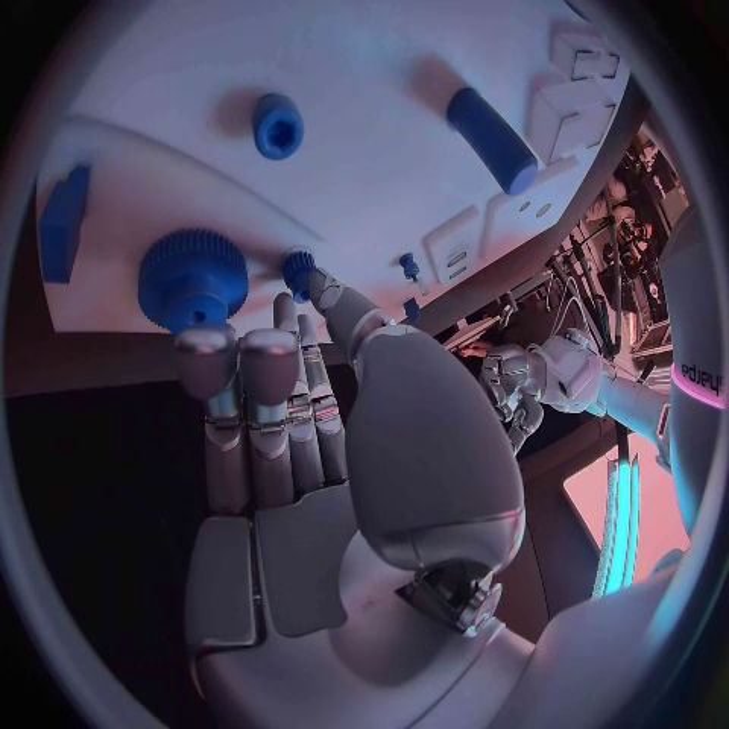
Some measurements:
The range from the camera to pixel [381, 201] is 10 centimeters.
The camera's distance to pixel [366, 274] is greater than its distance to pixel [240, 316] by 3 centimeters.
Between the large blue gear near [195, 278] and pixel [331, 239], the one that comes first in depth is the large blue gear near [195, 278].
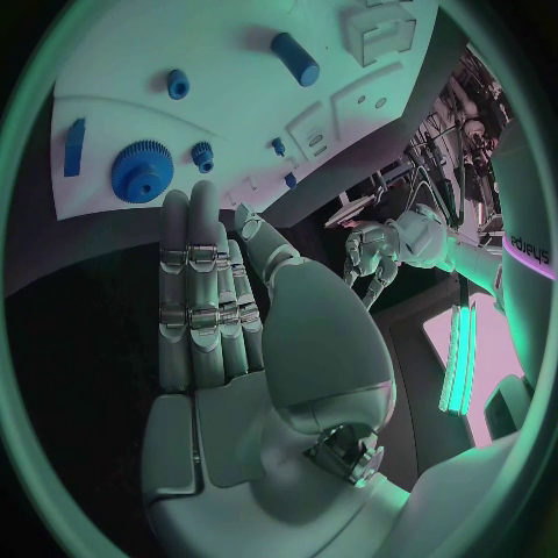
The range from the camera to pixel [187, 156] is 13 centimeters.
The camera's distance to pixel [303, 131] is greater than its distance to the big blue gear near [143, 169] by 8 centimeters.
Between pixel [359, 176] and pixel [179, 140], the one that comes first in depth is pixel [179, 140].
